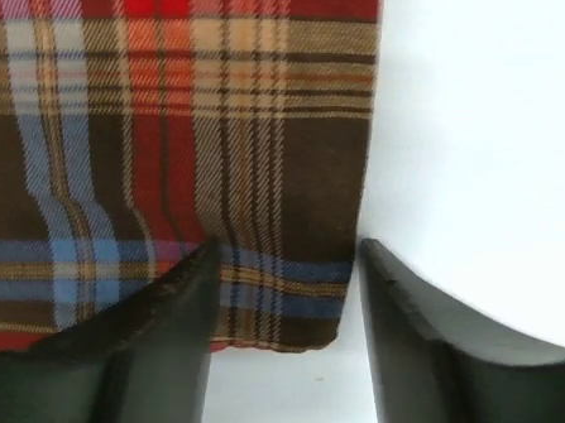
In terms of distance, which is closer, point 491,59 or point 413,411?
point 413,411

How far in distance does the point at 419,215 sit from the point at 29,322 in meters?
0.12

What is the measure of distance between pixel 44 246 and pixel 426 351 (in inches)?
4.50

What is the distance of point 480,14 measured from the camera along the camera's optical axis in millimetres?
122

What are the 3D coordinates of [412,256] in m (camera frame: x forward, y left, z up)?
(0.152, -0.040, -0.014)

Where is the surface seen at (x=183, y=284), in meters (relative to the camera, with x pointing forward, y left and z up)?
(0.109, 0.021, -0.016)

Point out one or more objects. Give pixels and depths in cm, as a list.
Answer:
- plaid shirt [139, 77]: 12.6 cm

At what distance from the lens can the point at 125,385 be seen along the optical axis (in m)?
0.07

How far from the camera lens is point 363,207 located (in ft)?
0.47

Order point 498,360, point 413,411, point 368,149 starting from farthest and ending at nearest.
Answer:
point 368,149
point 413,411
point 498,360

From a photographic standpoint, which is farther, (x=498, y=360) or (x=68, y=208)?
(x=68, y=208)

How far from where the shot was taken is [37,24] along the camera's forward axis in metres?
0.12

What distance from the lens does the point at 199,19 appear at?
12.0 centimetres

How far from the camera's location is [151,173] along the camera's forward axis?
0.14m

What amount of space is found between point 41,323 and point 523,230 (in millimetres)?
150

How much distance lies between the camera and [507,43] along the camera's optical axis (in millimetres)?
125

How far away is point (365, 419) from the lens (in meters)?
0.17

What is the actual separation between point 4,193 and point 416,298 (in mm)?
112
